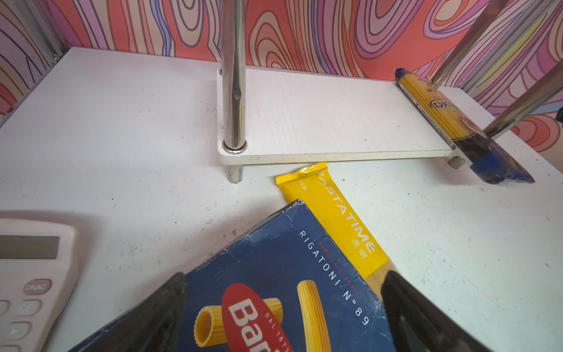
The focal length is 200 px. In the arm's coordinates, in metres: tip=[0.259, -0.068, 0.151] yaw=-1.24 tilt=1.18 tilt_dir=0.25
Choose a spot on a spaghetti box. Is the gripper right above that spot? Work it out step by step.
Spaghetti box: pixel (280, 295)
Going straight down, the gripper lands at: (262, 310)
Error right in the image ≈ 0.015 m
Error up in the image ≈ 0.011 m
Image right, in the arm's axes = (cos(yaw), sin(yaw)) = (cos(-1.24), sin(-1.24)) = (0.325, -0.946)
Image up, in the arm's axes = (-sin(yaw), cos(yaw)) = (0.946, 0.325)
Move = error right × image right + error up × image up = 0.015 × (0.325, -0.946) + 0.011 × (0.946, 0.325) = (0.015, -0.011) m
New position = tip + move = (0.259, -0.068) + (0.015, -0.011) = (0.274, -0.079) m
Distance to move = √(0.015² + (-0.011)²) = 0.019 m
Lined up (within 0.02 m)? 0.019 < 0.02, so yes
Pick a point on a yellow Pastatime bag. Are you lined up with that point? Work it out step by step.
Yellow Pastatime bag: pixel (309, 185)
Going straight down, the gripper lands at: (262, 310)
Error right in the image ≈ 0.064 m
Error up in the image ≈ 0.146 m
Image right, in the arm's axes = (cos(yaw), sin(yaw)) = (cos(-1.24), sin(-1.24)) = (0.325, -0.946)
Image up, in the arm's axes = (-sin(yaw), cos(yaw)) = (0.946, 0.325)
Move = error right × image right + error up × image up = 0.064 × (0.325, -0.946) + 0.146 × (0.946, 0.325) = (0.159, -0.013) m
New position = tip + move = (0.259, -0.068) + (0.159, -0.013) = (0.418, -0.081) m
Distance to move = √(0.159² + (-0.013)²) = 0.160 m
Lined up (within 0.02 m)? 0.160 ≥ 0.02, so no
